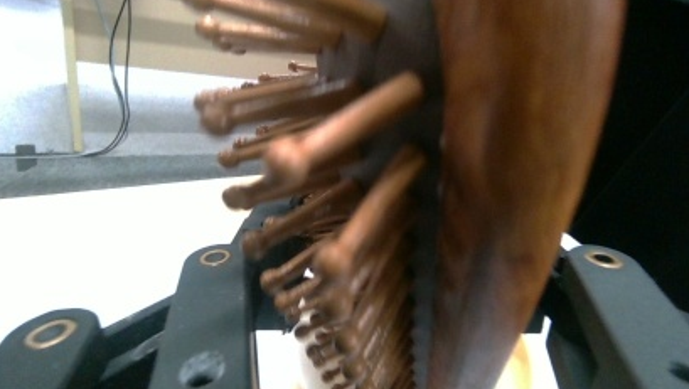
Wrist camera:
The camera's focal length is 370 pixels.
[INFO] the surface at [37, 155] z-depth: 121.6 cm
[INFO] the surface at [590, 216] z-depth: 101.9 cm
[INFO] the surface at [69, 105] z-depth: 120.7 cm
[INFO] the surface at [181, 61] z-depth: 126.8 cm
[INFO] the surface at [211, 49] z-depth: 129.8 cm
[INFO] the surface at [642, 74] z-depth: 88.1 cm
